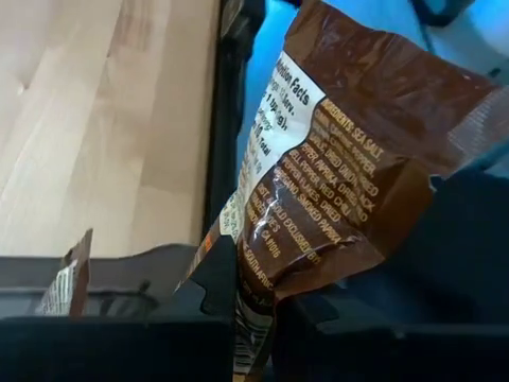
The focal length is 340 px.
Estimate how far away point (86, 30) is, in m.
0.303
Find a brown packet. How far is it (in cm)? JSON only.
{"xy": [376, 117], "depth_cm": 7.4}
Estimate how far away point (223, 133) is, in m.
0.305
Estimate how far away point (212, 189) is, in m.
0.279
